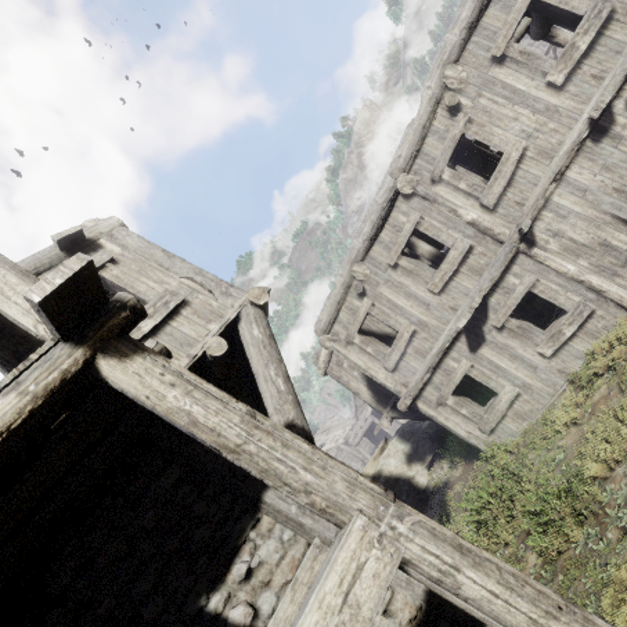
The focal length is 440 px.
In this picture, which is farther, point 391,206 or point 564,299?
point 391,206

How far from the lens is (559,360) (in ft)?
30.3

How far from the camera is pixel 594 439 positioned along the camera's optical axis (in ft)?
21.9

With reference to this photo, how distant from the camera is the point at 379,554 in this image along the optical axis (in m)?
2.97

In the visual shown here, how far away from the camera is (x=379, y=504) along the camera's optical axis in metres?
3.18

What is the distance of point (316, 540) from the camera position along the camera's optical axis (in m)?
4.97

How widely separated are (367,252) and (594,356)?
532 centimetres

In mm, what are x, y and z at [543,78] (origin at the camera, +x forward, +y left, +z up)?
(7923, -4173, 4251)

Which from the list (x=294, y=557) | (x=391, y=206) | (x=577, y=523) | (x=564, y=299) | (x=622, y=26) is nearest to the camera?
(x=294, y=557)

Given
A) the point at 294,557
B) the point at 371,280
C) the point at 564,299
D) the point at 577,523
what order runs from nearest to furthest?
the point at 294,557, the point at 577,523, the point at 564,299, the point at 371,280

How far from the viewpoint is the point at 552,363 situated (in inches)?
367

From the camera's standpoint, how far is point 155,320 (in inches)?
252

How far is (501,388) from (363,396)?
205 inches

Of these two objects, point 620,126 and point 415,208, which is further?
point 415,208

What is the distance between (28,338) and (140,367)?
125 inches

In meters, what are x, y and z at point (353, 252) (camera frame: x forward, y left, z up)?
(10.54, -0.98, 1.44)

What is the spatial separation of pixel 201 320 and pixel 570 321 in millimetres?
7301

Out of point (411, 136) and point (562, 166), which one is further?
point (411, 136)

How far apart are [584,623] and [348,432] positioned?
157 ft

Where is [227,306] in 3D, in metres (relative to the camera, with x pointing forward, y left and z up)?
(6.79, 1.28, 0.10)

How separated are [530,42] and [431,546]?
45.3 m

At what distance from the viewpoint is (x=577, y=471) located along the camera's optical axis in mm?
6543

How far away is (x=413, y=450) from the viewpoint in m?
16.5
